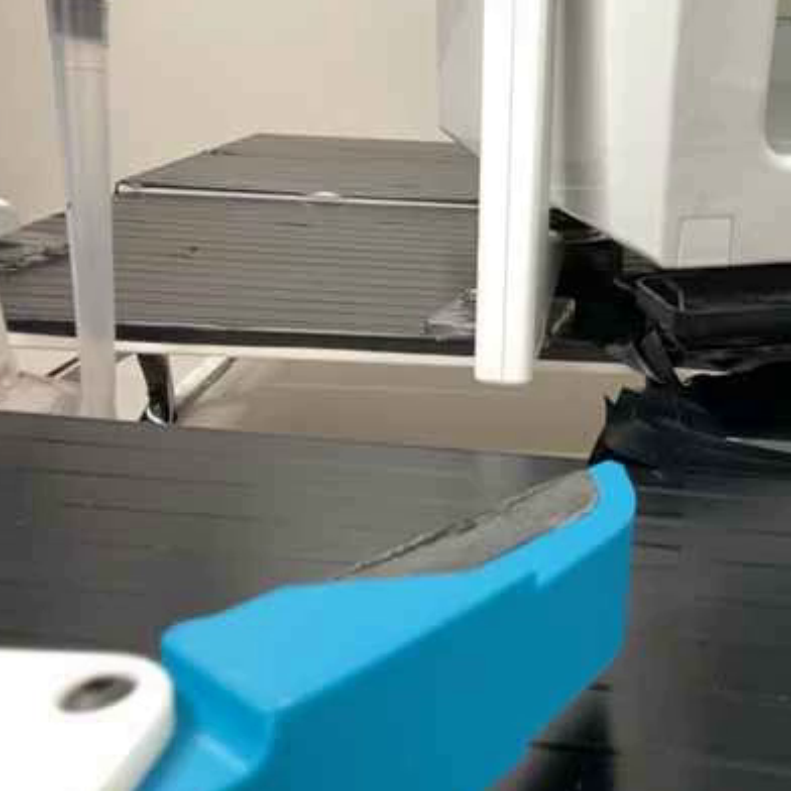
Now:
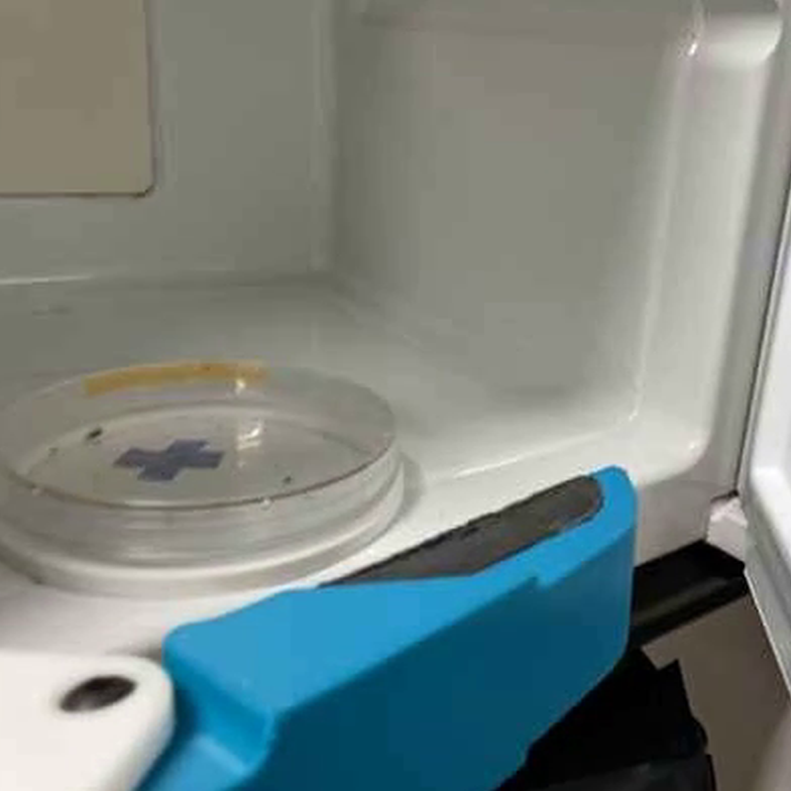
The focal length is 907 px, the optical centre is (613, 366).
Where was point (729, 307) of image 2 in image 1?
out of view
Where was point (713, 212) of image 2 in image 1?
out of view
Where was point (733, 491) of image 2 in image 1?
out of view
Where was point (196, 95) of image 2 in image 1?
out of view
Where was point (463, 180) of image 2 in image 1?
out of view
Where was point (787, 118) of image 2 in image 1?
out of view
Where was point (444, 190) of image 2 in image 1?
out of view
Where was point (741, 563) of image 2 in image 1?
out of view
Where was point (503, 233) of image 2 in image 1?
out of view
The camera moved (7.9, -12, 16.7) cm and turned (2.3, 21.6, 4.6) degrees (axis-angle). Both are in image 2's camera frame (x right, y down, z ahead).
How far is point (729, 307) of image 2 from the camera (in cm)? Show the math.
In image 1: out of view, so can't triangulate
Estimated depth: about 28.4 cm
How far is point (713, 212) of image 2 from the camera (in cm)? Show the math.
In image 1: out of view, so can't triangulate
Estimated depth: about 28.2 cm
